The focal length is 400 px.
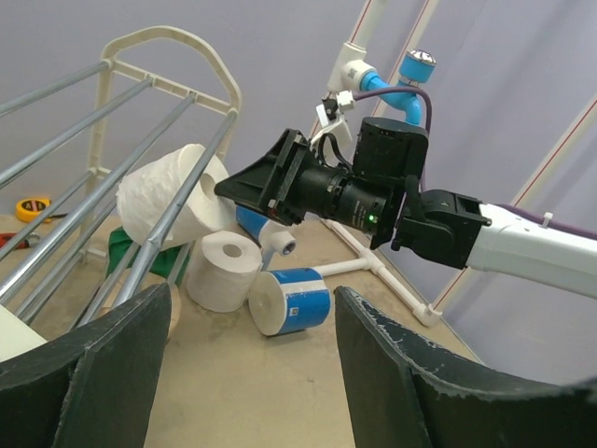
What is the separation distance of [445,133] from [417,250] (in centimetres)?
73.0

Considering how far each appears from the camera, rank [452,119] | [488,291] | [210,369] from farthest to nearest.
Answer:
[452,119]
[488,291]
[210,369]

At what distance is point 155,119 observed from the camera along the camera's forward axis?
0.74 m

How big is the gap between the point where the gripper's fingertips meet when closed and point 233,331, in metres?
0.57

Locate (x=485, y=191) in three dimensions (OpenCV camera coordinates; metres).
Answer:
(0.430, -0.074, 0.956)

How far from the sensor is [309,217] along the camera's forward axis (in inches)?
43.84

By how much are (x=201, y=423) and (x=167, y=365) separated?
0.326 ft

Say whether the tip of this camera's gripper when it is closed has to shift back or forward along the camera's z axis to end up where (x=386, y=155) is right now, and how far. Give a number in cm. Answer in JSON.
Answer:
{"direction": "forward", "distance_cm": 25.1}

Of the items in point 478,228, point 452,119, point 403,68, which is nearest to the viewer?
point 478,228

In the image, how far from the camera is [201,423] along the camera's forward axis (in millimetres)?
539

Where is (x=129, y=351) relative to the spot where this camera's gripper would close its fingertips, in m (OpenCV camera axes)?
(-0.026, 0.008, -0.047)

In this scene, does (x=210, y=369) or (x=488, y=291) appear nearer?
(x=210, y=369)

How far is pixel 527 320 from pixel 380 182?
665 mm

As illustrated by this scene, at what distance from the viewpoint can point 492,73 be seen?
941 millimetres

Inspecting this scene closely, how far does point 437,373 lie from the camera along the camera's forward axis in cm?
7.1

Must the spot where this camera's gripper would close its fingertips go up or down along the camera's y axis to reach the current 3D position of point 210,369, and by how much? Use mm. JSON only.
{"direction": "down", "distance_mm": 199}

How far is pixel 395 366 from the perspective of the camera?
78 mm

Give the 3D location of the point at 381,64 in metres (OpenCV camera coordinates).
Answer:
(0.188, -0.360, 0.925)

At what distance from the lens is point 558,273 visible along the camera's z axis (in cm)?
40.0

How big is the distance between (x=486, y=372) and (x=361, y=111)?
37.01 inches

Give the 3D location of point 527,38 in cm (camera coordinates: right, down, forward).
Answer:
(48.2, -39.1, 87.7)

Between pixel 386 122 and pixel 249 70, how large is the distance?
1.495ft

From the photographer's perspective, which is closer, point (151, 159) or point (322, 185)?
point (322, 185)

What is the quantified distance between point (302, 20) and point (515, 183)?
565mm

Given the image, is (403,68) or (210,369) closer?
(403,68)

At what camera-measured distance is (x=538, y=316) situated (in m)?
0.86

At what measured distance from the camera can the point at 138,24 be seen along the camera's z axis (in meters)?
0.63
